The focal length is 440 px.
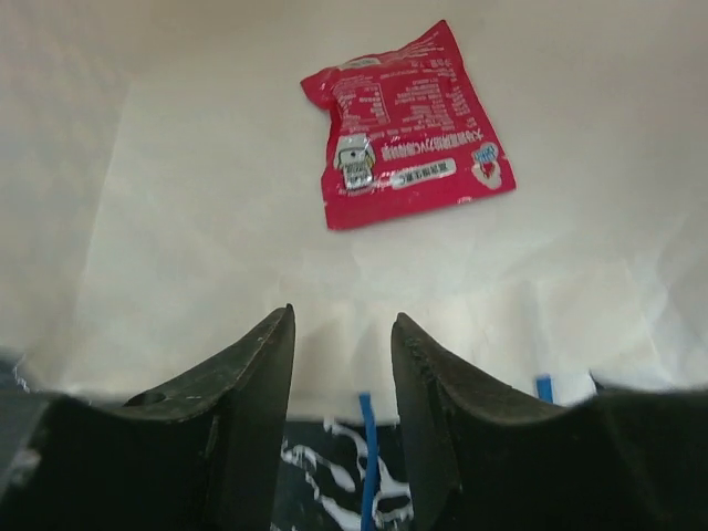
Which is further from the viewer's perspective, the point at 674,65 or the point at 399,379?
the point at 674,65

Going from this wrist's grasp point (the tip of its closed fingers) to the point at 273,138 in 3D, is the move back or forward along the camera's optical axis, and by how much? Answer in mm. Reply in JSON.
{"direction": "forward", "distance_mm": 92}

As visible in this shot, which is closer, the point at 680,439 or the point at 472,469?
the point at 680,439

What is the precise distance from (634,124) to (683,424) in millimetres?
232

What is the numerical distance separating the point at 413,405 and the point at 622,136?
0.192 m

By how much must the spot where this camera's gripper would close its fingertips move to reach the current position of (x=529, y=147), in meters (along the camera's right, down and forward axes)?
(0.094, -0.080, 0.068)

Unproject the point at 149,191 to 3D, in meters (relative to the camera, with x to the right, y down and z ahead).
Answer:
(-0.112, -0.044, 0.247)

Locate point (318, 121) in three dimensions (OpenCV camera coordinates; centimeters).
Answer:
(-1.5, -8.1, 23.8)

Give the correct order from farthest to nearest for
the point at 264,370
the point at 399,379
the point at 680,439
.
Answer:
the point at 399,379 → the point at 264,370 → the point at 680,439

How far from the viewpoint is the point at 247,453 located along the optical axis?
0.277 feet

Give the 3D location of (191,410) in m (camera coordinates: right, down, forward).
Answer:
(-0.024, 0.022, 0.068)

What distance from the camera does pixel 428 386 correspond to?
0.085 m

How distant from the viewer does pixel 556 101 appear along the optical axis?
22.0cm

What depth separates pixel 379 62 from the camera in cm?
23.2

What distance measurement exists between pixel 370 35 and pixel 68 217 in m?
0.203

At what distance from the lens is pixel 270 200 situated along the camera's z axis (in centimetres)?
23.5

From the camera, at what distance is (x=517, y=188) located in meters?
0.212

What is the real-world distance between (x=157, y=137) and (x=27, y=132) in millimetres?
89

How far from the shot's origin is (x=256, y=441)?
0.092 metres

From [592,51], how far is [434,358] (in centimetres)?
21.0

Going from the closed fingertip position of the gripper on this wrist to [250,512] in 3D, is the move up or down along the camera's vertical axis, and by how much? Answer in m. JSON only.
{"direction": "down", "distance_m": 0.031}

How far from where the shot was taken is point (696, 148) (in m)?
0.204

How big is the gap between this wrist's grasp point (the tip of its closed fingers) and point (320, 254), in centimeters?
7.7

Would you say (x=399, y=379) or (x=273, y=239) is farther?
(x=273, y=239)

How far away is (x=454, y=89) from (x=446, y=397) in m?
0.188

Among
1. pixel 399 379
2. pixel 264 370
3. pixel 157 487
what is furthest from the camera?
pixel 399 379

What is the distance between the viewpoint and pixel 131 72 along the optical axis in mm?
261
